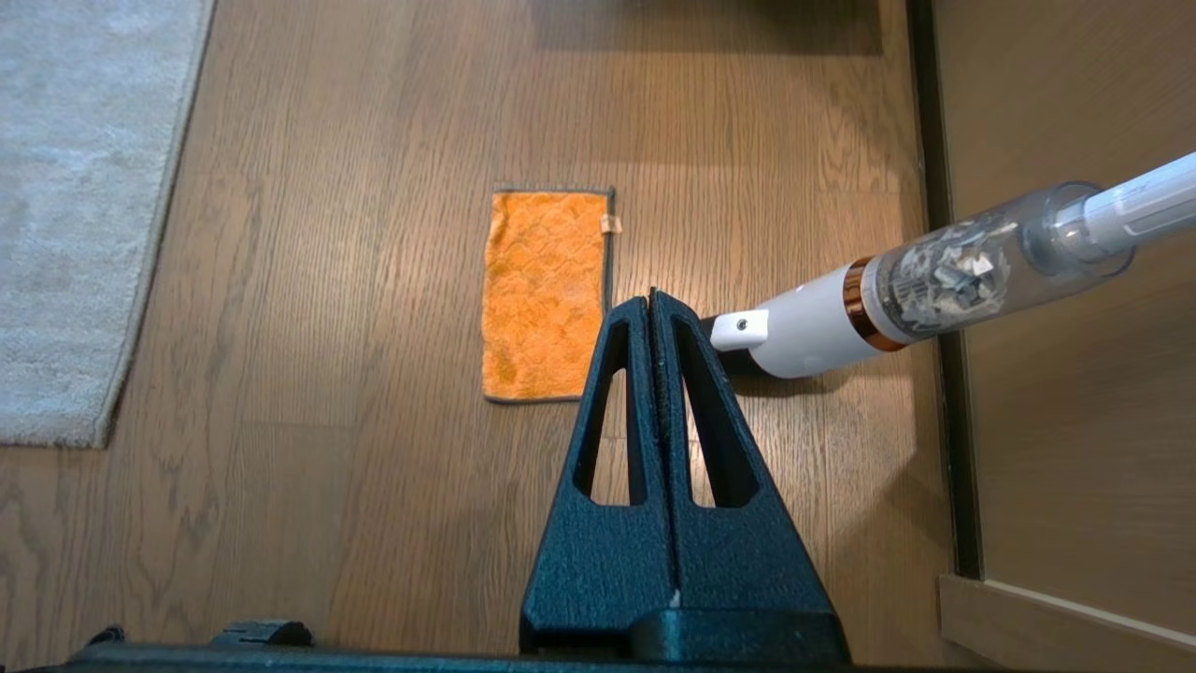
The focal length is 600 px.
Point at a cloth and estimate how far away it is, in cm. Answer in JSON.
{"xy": [545, 293], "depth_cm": 67.2}
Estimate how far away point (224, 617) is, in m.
0.607
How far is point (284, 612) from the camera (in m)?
0.609
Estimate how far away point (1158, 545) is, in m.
0.372
